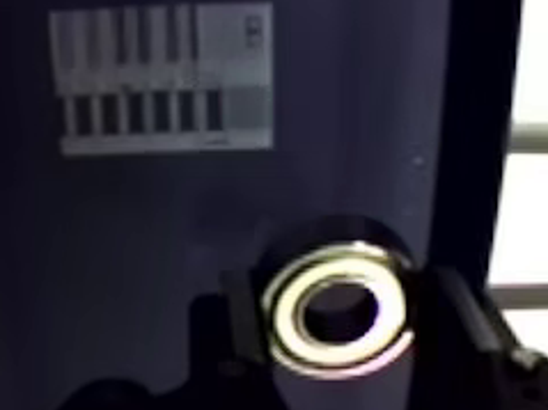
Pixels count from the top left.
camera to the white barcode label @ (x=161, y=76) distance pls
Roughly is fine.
approximately 20 centimetres
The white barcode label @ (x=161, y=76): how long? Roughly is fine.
approximately 5 centimetres
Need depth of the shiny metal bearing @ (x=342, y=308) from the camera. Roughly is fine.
approximately 18 centimetres
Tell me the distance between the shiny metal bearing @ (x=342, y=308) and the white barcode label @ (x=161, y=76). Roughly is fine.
approximately 7 centimetres
